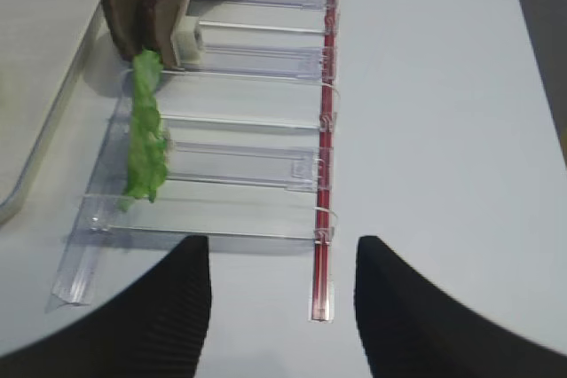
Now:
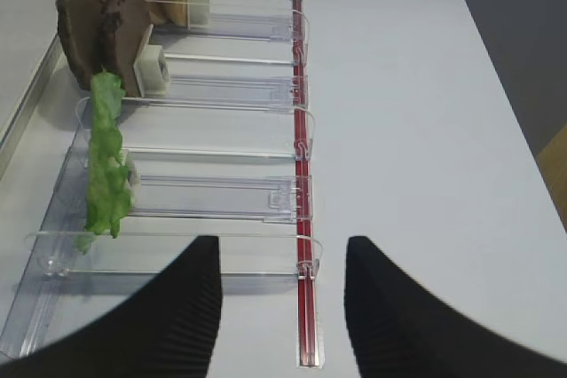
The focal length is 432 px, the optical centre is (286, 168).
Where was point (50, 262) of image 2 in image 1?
[94, 218]
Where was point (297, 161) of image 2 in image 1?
[321, 132]
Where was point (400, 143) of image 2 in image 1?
[424, 118]
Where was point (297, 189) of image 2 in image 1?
[319, 160]
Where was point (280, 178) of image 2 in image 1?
[304, 149]
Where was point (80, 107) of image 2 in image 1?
[121, 77]
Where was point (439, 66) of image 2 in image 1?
[473, 38]
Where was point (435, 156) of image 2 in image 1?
[458, 133]
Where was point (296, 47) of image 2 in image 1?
[328, 16]
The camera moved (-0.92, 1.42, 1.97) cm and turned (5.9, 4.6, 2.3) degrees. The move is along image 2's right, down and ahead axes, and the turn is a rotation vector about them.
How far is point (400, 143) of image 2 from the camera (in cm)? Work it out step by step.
In image 1: (424, 118)
Lens distortion: small
Corrected for the turn = (424, 118) rotated by (-5.9, -4.6, -2.3) degrees = (385, 159)
Parallax in y = 159 - 143 = 16 px
Pixels from centre = 159 - 168 = -9 px
Depth = (focal length * move down - pixels from centre * move ahead) / parallax = (432 * 1.42 - (-9) * 1.97) / 16 = (613.44 - (-17.73)) / 16 = 631.17 / 16 = 39.4 cm
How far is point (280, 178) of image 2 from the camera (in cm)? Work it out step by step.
In image 1: (304, 149)
Lens distortion: small
Corrected for the turn = (304, 149) rotated by (-5.9, -4.6, -2.3) degrees = (269, 194)
Parallax in y = 194 - 178 = 16 px
Pixels from centre = 194 - 168 = 26 px
Depth = (focal length * move down - pixels from centre * move ahead) / parallax = (432 * 1.42 - 26 * 1.97) / 16 = (613.44 - 51.22) / 16 = 562.22 / 16 = 35.1 cm
